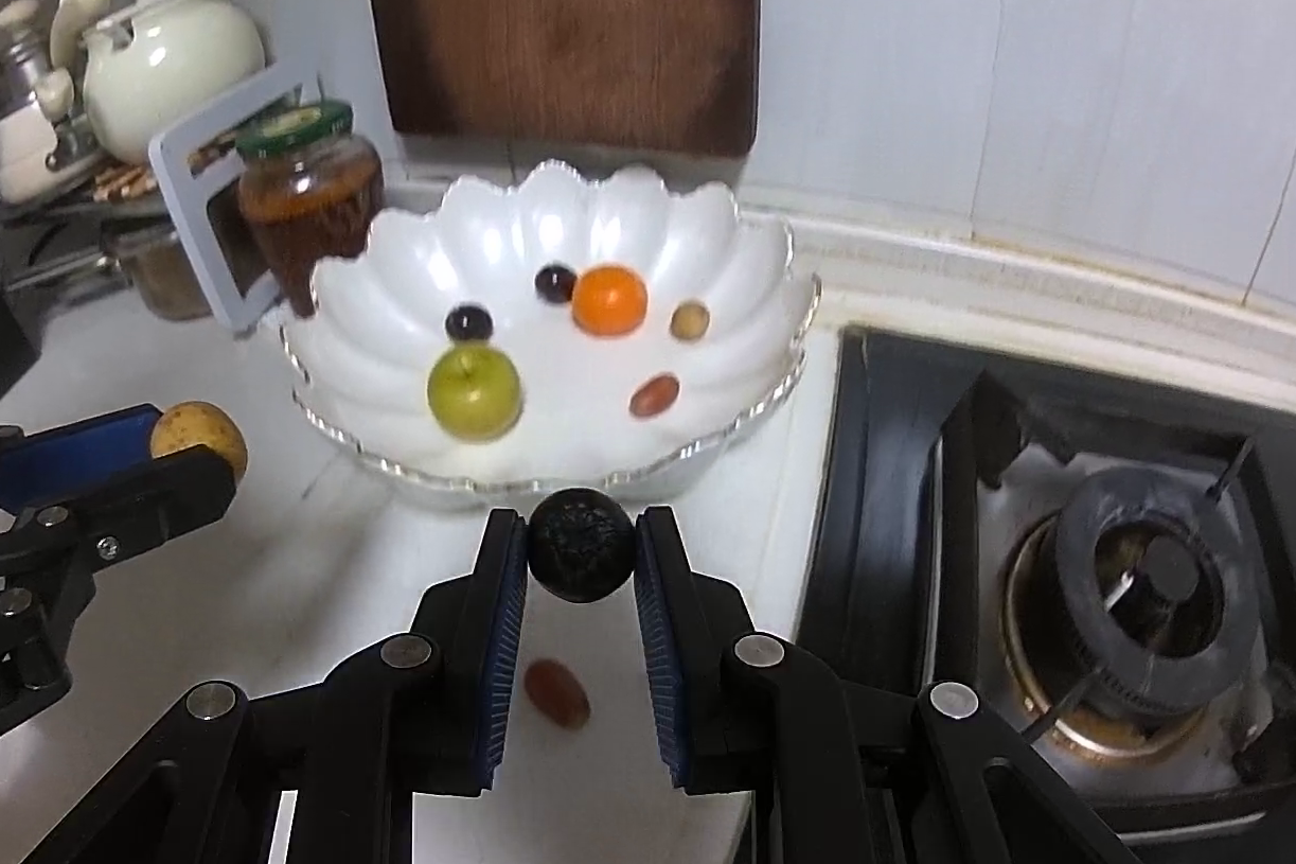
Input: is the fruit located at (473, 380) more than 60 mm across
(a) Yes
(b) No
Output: b
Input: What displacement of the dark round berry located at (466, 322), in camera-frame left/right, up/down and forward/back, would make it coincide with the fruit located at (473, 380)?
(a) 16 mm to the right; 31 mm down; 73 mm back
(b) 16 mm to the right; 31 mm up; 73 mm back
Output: a
